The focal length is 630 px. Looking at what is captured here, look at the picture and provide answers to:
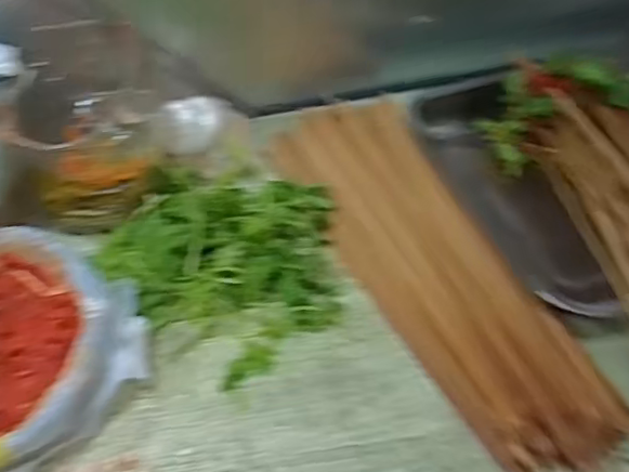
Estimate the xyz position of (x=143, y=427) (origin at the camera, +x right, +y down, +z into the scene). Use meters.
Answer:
(-0.139, 0.155, 0.500)

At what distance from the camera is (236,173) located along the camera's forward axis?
63.2cm

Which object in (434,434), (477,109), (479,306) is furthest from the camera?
(477,109)

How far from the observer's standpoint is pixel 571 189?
2.091ft

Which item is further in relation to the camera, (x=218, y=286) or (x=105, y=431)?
(x=218, y=286)

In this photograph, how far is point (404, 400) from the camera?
0.536m

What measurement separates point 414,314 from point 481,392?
81 millimetres

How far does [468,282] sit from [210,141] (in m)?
0.274

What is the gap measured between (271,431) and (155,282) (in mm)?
161

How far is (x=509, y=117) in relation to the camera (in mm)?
716

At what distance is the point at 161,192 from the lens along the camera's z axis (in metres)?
0.610

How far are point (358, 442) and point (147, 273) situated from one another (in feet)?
0.733

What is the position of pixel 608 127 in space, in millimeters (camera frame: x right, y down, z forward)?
(279, -109, 683)

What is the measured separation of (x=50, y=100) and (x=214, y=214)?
7.97 inches

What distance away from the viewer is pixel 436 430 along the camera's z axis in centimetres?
52.1

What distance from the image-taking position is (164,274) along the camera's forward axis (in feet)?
1.813

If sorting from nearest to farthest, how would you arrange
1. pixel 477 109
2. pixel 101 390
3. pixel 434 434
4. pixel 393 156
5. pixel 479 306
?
1. pixel 101 390
2. pixel 434 434
3. pixel 479 306
4. pixel 393 156
5. pixel 477 109

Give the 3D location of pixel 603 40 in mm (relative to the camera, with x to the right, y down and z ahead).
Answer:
(426, -301, 1050)

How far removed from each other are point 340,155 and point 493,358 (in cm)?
26.0

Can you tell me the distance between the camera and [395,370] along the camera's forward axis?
55.1cm

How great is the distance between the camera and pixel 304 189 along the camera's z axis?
65.0cm

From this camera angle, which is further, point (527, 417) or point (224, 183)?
point (224, 183)

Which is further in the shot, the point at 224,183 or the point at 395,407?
the point at 224,183
